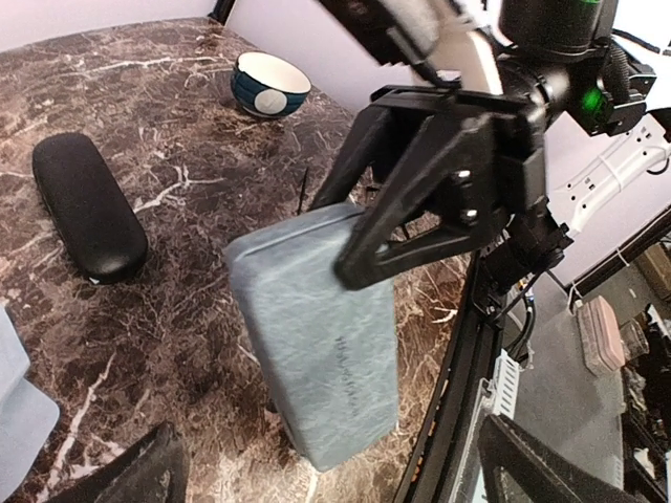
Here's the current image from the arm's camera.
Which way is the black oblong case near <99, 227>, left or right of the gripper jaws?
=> Left.
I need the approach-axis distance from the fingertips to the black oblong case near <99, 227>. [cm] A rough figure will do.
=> Approximately 16 centimetres.
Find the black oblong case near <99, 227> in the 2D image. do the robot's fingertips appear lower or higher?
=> Lower.
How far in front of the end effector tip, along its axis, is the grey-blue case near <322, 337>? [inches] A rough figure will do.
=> Approximately 2 inches.
